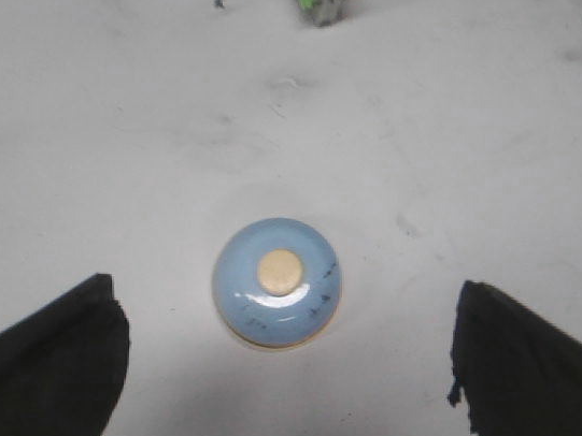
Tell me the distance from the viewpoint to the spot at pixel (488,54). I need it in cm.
31.4 centimeters
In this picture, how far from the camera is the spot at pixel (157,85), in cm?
29.1 centimeters
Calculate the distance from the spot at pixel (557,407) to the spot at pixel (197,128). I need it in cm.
23.8 centimeters
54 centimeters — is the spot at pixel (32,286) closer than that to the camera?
yes
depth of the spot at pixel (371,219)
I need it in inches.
10.9 inches
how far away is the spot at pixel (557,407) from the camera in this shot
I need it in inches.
3.1 inches
